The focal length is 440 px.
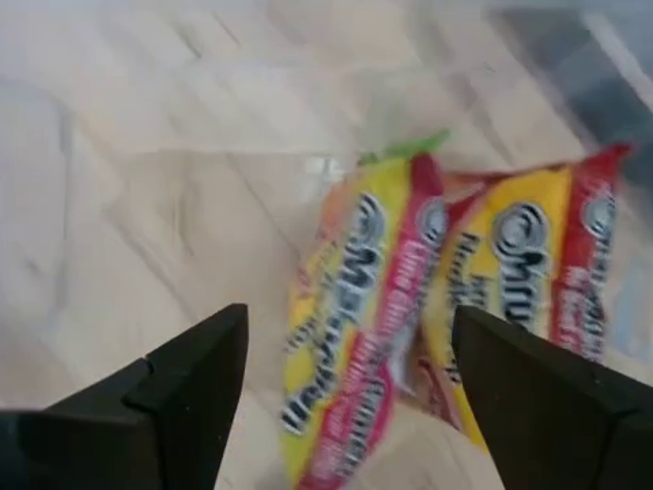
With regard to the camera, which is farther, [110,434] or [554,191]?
[554,191]

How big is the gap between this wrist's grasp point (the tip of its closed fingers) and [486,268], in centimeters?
8.9

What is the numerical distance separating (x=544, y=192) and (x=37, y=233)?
0.26m

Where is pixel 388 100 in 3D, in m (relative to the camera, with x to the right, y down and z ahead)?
(0.035, -0.082, 0.254)

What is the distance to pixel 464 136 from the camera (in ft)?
0.84

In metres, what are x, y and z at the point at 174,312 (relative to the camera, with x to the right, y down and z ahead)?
(-0.088, 0.039, 0.253)

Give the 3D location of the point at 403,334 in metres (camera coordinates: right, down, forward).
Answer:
(0.031, 0.036, 0.178)

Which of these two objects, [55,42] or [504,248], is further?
[55,42]

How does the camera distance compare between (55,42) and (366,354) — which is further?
(55,42)

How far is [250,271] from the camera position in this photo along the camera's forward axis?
0.25 metres

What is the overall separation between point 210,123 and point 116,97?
2.18 inches

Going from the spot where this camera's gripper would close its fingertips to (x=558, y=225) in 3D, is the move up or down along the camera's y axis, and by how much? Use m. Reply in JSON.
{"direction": "up", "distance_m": 0.026}

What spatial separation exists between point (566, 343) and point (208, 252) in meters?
0.18

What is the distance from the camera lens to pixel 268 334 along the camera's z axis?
25.5cm

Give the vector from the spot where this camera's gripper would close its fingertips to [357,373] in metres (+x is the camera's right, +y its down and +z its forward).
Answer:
(0.005, 0.031, 0.066)

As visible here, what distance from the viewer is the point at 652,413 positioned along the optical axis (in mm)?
60

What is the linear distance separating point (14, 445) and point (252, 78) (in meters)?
0.24

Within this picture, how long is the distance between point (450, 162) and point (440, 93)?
40 mm

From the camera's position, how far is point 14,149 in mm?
245

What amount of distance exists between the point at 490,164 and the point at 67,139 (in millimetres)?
242

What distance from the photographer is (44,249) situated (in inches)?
9.77

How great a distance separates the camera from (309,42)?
0.25 m

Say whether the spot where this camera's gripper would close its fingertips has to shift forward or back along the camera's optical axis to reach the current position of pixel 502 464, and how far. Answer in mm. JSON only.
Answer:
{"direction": "back", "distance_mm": 24}

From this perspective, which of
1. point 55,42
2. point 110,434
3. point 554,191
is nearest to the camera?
point 110,434

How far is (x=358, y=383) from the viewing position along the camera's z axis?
0.575ft

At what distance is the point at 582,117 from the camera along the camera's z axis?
0.26 meters

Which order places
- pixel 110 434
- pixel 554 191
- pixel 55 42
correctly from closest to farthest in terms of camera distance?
1. pixel 110 434
2. pixel 554 191
3. pixel 55 42
